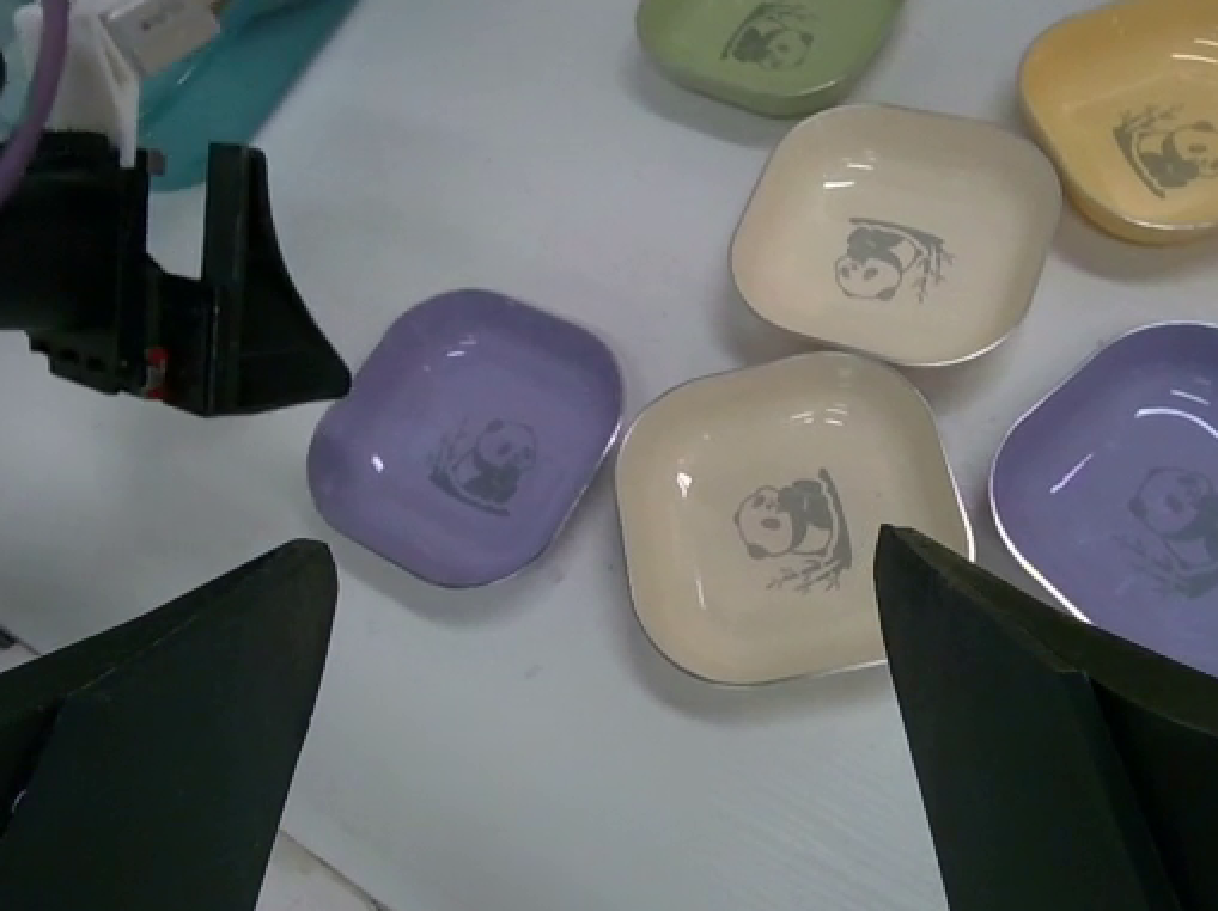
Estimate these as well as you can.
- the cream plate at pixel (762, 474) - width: 14.6 centimetres.
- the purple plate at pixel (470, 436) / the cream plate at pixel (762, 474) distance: 15.1 centimetres.
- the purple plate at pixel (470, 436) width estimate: 13.0 centimetres.
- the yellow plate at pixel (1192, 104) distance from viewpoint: 48.2 centimetres.
